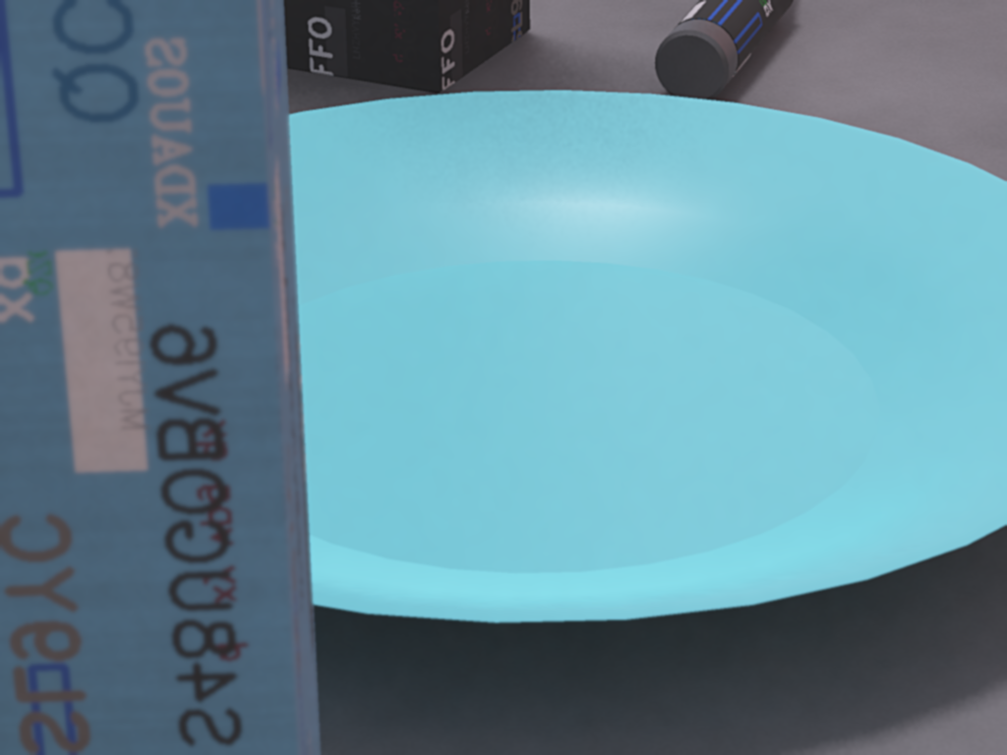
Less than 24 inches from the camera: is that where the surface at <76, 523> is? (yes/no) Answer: yes
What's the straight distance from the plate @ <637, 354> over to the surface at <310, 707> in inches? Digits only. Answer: 9.5
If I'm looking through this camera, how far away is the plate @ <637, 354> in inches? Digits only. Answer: 21.7
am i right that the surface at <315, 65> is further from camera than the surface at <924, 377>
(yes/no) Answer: yes
